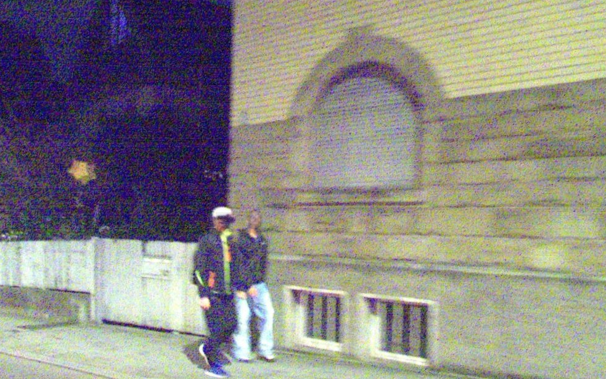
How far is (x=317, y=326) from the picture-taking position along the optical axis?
767 centimetres

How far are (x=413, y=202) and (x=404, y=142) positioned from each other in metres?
0.77

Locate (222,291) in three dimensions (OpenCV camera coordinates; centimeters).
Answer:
(-87, 108, 657)

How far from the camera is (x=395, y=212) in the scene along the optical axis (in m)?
7.10

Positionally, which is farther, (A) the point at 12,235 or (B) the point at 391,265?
(A) the point at 12,235

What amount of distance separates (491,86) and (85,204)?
12144mm

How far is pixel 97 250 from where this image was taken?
434 inches

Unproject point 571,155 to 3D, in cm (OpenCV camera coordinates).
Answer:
(254, -30, 593)

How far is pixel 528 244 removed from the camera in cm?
614

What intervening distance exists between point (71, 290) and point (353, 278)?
652 cm

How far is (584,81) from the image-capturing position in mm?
5930

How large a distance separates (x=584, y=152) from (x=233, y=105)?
4.82 m

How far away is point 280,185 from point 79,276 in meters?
5.19

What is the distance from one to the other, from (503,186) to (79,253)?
26.5ft

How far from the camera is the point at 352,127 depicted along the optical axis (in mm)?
7838

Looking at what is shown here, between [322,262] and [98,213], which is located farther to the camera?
[98,213]

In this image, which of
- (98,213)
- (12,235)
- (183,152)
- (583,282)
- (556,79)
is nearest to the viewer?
(583,282)

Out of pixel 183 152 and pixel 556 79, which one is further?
pixel 183 152

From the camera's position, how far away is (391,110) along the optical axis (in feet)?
24.6

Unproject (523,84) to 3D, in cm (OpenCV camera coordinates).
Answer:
(218, -101, 626)

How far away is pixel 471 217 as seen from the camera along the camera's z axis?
6.49m

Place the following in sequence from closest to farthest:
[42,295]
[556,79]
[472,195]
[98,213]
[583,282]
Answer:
[583,282] < [556,79] < [472,195] < [42,295] < [98,213]

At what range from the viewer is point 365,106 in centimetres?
776
